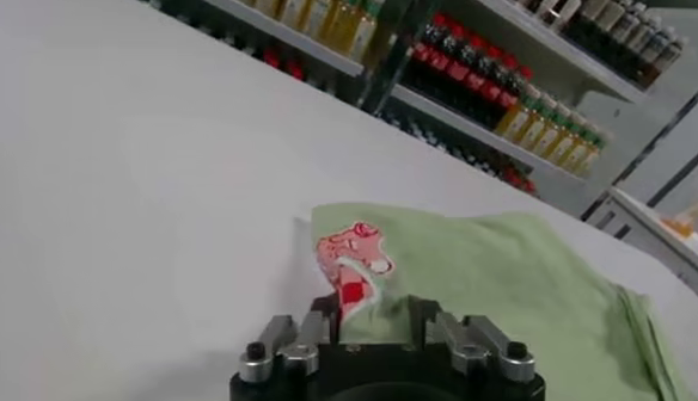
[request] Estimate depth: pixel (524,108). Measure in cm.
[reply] 135.8cm
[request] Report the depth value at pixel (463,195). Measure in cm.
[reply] 50.1cm
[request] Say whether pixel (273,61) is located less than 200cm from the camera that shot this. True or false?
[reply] true
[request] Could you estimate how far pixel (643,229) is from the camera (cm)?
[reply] 121.3cm
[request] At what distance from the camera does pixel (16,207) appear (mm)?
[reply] 189mm
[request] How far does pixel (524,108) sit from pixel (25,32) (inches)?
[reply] 53.7in
